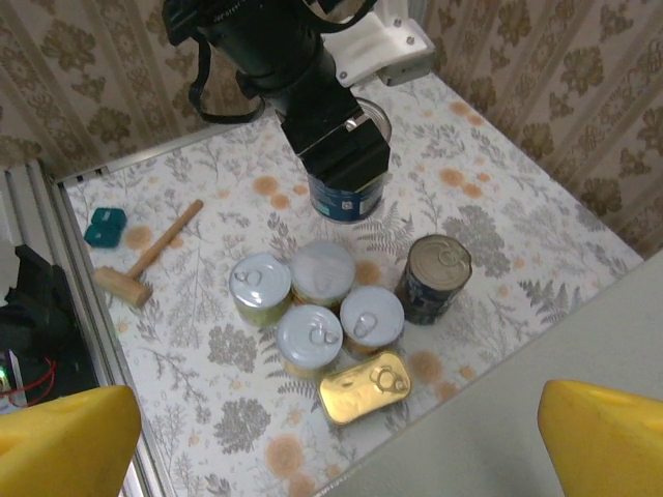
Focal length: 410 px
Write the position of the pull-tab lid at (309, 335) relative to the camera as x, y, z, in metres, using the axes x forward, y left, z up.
0.452, 0.028, -0.098

